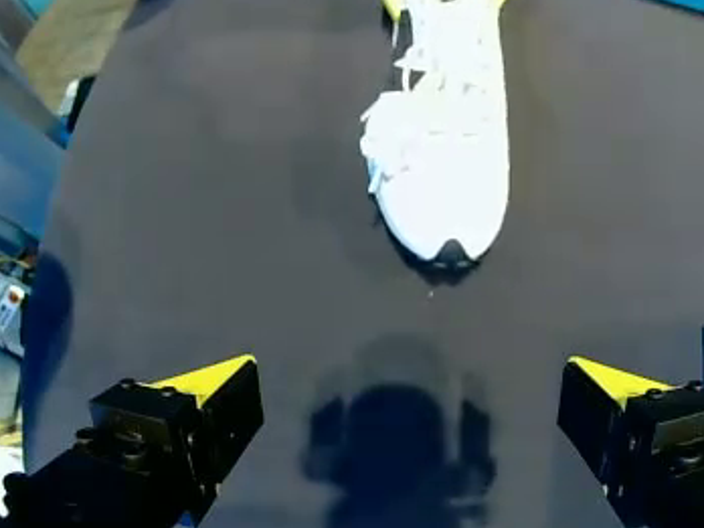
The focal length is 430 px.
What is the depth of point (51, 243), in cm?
31.7
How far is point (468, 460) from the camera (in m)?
0.27
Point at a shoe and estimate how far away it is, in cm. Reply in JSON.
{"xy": [435, 146], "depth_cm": 28.9}
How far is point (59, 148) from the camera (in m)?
0.59
